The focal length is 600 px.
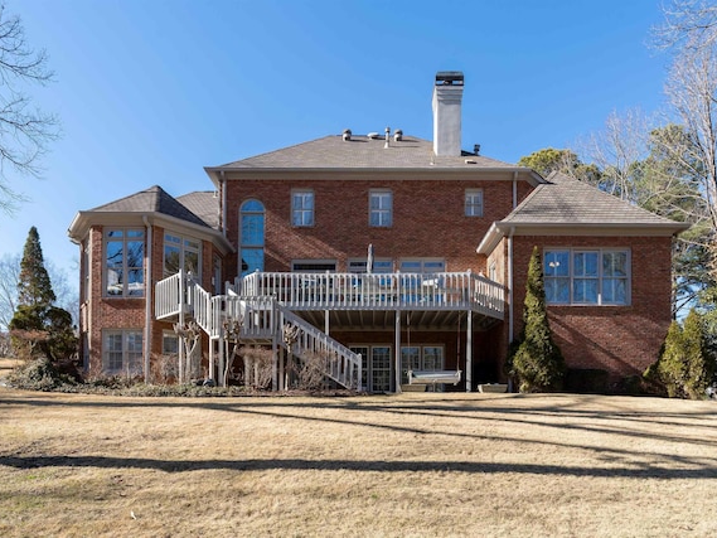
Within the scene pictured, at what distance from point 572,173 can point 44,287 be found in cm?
2748

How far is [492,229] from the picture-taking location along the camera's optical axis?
17682mm

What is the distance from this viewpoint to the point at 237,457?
7444 mm

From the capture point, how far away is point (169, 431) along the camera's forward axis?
28.8ft

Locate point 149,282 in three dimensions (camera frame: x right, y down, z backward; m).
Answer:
(-6.03, 0.40, -17.43)

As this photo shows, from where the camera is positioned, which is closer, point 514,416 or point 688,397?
point 514,416

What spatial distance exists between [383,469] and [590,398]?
28.1 feet

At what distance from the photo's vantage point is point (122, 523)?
5.52 meters

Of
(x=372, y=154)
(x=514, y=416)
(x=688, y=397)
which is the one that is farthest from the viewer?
(x=372, y=154)

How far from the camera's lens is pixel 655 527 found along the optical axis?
5.60m

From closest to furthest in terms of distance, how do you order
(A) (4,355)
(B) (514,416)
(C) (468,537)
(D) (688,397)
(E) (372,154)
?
(C) (468,537) < (B) (514,416) < (D) (688,397) < (E) (372,154) < (A) (4,355)

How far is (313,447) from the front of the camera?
792 centimetres

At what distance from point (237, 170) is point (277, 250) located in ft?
9.91

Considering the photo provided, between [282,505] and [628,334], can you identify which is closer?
[282,505]

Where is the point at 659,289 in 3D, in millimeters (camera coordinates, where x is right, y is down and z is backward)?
(8576, 572, -17092)

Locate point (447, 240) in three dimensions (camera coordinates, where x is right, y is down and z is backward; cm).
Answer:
(307, -100, -2069)

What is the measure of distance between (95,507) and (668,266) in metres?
16.3

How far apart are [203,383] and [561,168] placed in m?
27.0

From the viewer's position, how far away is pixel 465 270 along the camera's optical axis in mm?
20576

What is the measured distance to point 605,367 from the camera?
16.9 meters

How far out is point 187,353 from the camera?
16.0 meters

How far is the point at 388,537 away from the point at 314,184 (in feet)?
54.3

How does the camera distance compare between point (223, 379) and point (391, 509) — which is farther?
point (223, 379)
